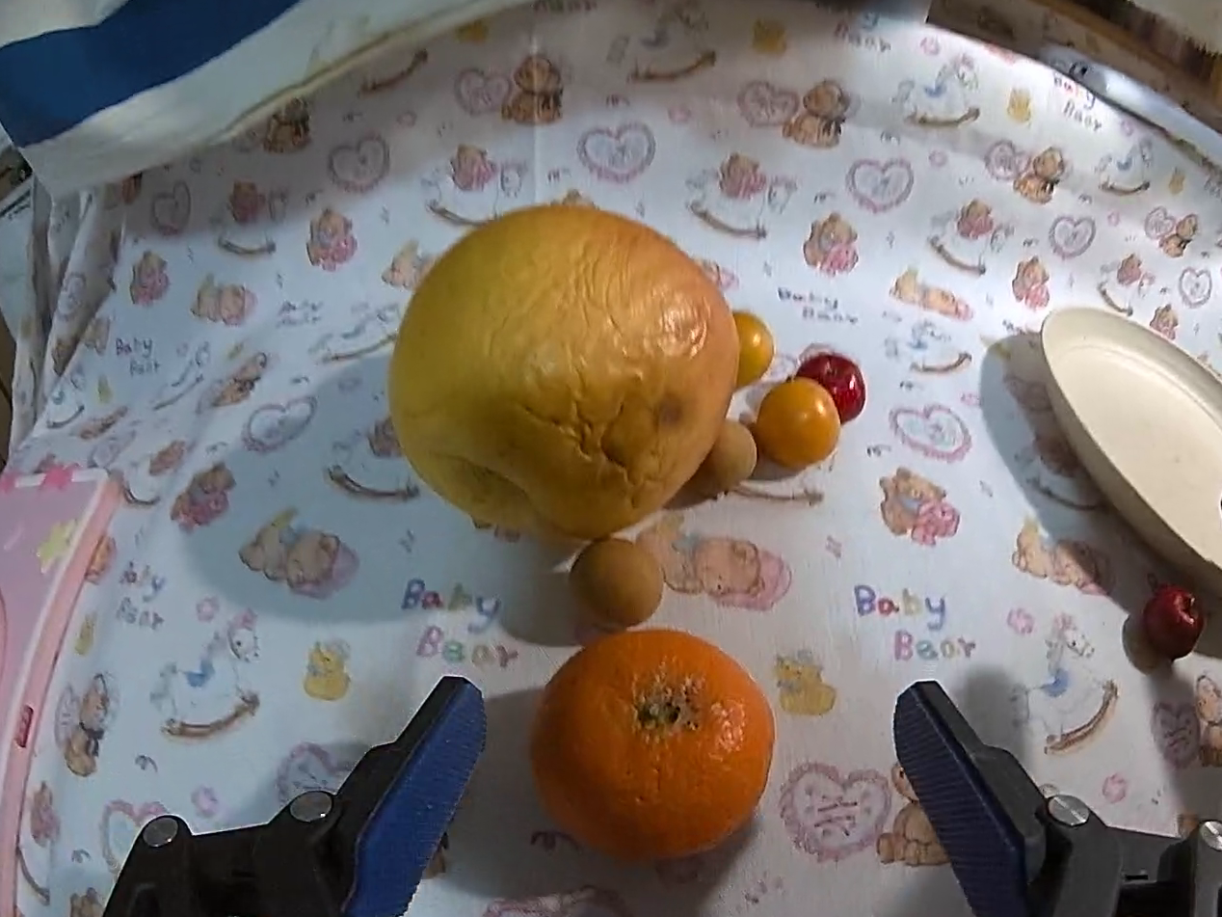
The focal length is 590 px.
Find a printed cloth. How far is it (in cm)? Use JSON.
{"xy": [899, 191], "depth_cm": 25.4}
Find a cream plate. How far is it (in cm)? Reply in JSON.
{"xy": [1156, 431], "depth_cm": 23.1}
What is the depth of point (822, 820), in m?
0.128
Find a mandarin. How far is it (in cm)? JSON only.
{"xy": [652, 735], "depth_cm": 9.9}
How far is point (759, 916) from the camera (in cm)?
11.3
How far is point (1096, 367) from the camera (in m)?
0.252
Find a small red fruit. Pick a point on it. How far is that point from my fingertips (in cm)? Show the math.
Where the fingertips would meet: at (684, 678), depth ≈ 13.1 cm
Small red fruit: at (835, 374), depth ≈ 20.1 cm
Ahead = object depth − fingertip depth = 20.1 − 13.1 = 7.0 cm
Right of the fingertips ≈ 5.3 cm
Down from the fingertips ≈ -8.8 cm
Distance = √(ahead² + right² + down²) = √(7.0² + 5.3² + (-8.8)²) = 12.4 cm
